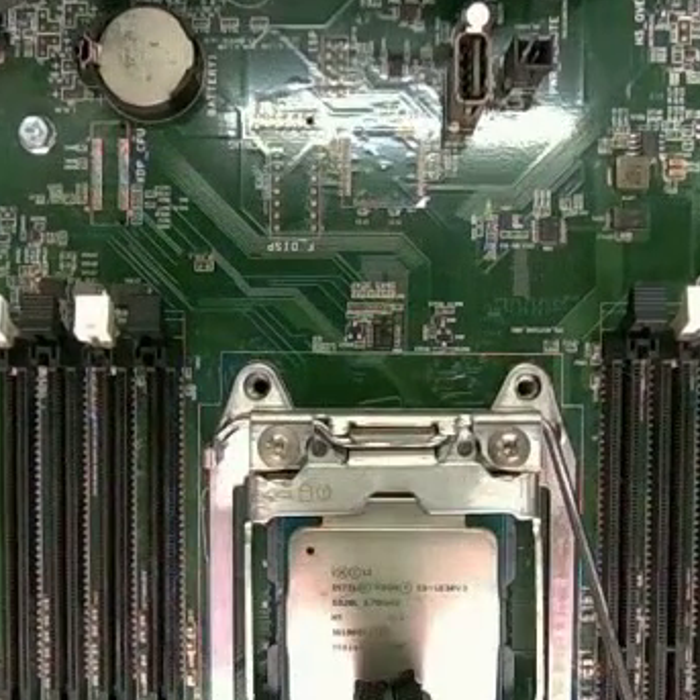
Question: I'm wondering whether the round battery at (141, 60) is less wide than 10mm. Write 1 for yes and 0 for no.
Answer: 0

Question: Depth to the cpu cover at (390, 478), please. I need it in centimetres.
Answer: Looks like 16.2cm.

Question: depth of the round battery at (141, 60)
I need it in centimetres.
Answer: Its depth is about 16.1cm.

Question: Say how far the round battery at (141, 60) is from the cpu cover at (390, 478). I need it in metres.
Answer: ~0.098m

